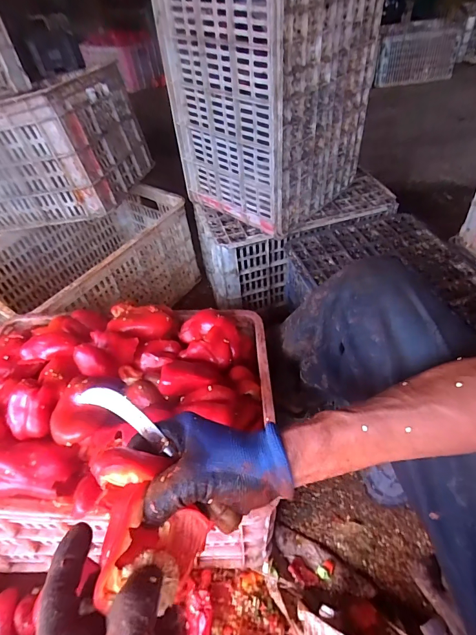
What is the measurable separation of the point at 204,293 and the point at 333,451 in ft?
2.93

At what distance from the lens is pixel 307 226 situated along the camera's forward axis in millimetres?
886

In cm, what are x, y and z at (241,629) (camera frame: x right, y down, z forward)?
(0.6, 50.3, 62.4)

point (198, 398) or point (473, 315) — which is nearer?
point (198, 398)

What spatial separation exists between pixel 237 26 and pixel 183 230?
0.56 m

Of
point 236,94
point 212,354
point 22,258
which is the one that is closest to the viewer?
point 212,354

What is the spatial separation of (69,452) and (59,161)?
62.9 centimetres

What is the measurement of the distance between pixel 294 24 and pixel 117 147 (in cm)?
56.3

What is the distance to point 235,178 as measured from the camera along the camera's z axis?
80.9cm

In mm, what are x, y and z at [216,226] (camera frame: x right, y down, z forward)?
(-56, -235, 926)

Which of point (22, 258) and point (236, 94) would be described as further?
point (22, 258)

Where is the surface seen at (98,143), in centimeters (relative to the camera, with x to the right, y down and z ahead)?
(-33.1, -41.6, 85.6)

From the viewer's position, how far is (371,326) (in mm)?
403

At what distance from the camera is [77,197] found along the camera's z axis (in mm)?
867

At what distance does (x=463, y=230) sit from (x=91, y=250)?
1112mm

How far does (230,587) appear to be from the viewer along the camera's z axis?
658 millimetres

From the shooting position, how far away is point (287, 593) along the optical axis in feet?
2.07

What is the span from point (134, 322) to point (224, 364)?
0.17 meters

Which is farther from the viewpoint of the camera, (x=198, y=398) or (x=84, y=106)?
(x=84, y=106)

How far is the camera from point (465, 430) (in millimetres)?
321

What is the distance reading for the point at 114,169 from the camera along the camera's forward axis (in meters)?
0.92

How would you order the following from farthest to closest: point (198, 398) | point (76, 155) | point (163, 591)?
point (76, 155) > point (198, 398) > point (163, 591)

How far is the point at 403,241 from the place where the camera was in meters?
0.81
